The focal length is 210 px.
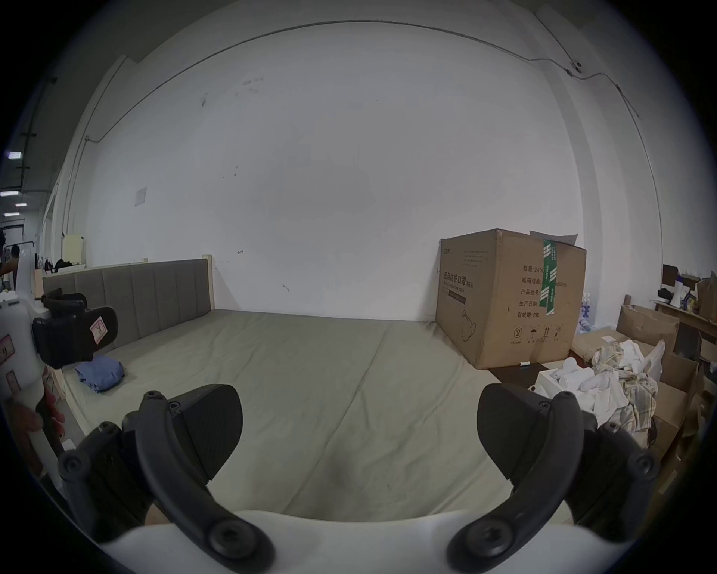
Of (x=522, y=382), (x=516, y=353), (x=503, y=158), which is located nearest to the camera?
(x=522, y=382)

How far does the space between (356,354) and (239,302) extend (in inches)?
38.12

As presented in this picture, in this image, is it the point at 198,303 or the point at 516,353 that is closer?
the point at 516,353

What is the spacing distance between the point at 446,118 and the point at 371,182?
2.414ft

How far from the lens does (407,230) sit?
46.88 inches

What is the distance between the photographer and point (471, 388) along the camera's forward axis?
0.54 meters

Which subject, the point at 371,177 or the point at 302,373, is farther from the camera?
the point at 371,177

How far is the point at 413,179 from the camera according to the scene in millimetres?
1139

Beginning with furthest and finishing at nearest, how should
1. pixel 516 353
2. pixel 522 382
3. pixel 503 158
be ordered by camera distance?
1. pixel 503 158
2. pixel 516 353
3. pixel 522 382

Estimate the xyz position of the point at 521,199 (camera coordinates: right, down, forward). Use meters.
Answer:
(1.137, -0.611, 1.103)

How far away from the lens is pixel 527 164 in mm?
1049

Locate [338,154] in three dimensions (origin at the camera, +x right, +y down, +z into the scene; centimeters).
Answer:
(-12.3, -81.5, 113.6)

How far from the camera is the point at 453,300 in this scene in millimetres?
972

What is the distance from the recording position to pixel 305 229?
1.22 meters

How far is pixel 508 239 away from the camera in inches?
22.97

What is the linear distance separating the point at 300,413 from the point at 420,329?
80.8 cm

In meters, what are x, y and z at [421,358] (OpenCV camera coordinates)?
(0.240, 0.271, 0.760)

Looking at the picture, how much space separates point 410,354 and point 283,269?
897mm

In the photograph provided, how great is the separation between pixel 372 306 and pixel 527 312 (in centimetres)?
84.6

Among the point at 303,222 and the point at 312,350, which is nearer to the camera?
the point at 312,350

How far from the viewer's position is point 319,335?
3.161ft

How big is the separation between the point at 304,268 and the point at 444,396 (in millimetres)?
1021

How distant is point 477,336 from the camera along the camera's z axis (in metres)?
0.70
